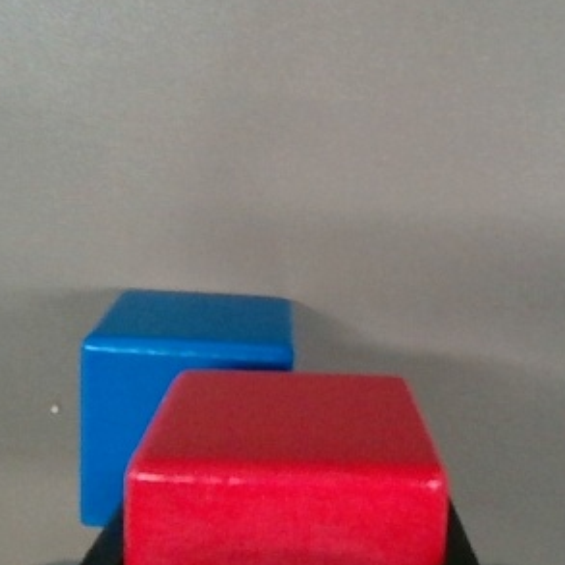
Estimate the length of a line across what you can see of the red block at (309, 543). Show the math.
Real size ≈ 5.1 cm
Endpoints: (126, 543), (444, 543)
Size in the image = 444 − 126 = 318 px
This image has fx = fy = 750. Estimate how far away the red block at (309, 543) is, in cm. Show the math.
Distance from the camera = focal length × real size / size in the image = 750 × 5.1 / 318 = 12.0 cm
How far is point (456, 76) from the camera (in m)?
0.211
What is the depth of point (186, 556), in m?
0.117
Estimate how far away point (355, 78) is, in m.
0.209
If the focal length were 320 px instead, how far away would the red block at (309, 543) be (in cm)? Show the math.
Distance from the camera = focal length × real size / size in the image = 320 × 5.1 / 318 = 5.1 cm
